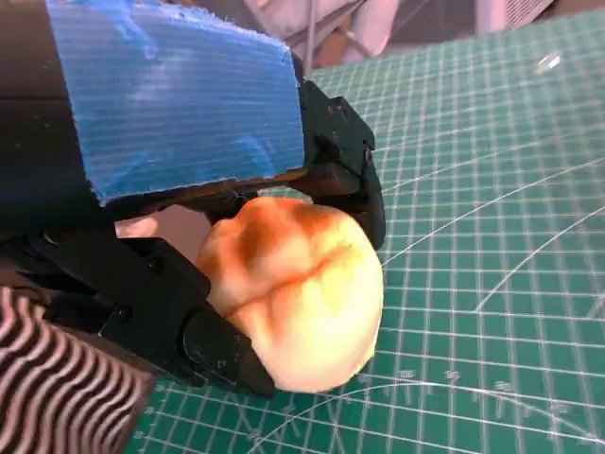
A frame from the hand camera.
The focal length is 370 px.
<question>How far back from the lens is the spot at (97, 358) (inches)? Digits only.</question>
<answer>18.0</answer>
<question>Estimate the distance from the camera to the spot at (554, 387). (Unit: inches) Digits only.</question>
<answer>4.6</answer>
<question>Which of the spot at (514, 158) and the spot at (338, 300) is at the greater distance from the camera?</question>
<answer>spot at (514, 158)</answer>
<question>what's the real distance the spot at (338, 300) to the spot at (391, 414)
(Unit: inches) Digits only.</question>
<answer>1.8</answer>
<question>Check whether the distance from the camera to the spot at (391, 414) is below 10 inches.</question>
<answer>Yes.</answer>
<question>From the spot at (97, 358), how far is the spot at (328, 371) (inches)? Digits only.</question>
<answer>17.5</answer>
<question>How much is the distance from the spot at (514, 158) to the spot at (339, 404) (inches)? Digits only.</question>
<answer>5.7</answer>
